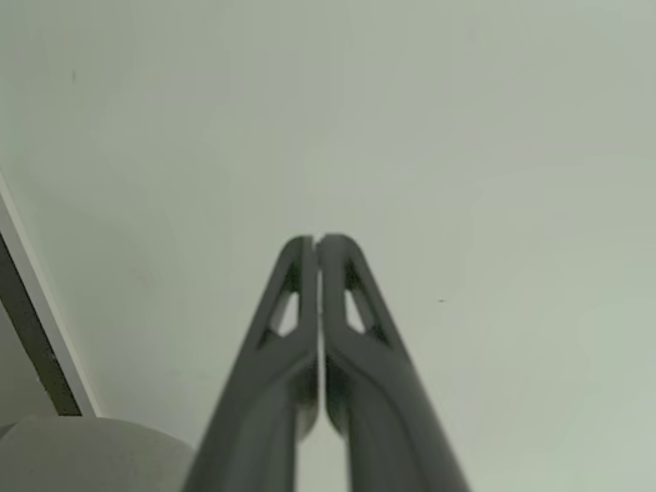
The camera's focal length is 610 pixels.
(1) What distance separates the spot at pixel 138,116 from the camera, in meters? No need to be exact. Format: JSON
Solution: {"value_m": 0.66}
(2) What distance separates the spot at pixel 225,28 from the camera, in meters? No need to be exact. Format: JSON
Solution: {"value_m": 0.59}
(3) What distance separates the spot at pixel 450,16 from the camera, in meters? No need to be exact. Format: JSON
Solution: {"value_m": 0.59}
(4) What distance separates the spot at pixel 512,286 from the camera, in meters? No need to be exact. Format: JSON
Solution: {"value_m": 0.79}
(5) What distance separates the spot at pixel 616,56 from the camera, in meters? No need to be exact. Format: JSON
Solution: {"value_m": 0.60}
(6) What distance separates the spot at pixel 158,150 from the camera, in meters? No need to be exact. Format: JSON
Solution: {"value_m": 0.69}
